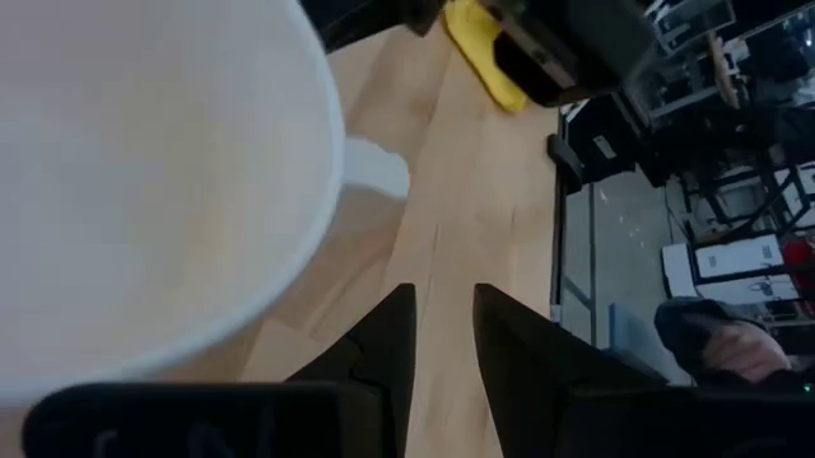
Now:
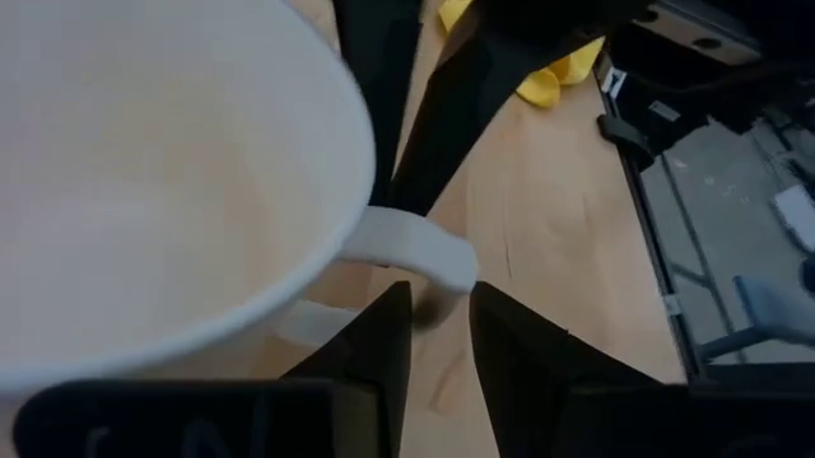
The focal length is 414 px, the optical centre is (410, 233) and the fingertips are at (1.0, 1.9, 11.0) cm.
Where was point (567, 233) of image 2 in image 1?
[492, 229]
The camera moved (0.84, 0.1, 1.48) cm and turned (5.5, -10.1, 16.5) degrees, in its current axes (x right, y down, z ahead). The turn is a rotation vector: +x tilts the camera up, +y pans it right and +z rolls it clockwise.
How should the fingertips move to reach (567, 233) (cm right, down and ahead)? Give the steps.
Same point in image 1: (492, 229)
Lens distortion: small
Without the rotation = (492, 229) rotated by (-5.5, 10.1, -16.5) degrees = (572, 234)
Shift in x = 572 - 567 = 5 px, too small to triangulate
Estimated depth ≈ 25.4 cm
Right of the camera = (x - centre x) · depth / focal length = (567 - 410) · 25.4 / 414 = 9.6 cm
Down from the camera = (y - centre y) · depth / focal length = (233 - 233) · 25.4 / 414 = 0.0 cm
From the fingertips = (right, down, depth) - fingertips = (9.6, 0.0, 25.4) - (1.0, 1.9, 11.0) = (8.6, -1.9, 14.4) cm
Would closing now pinch that exact spot? no
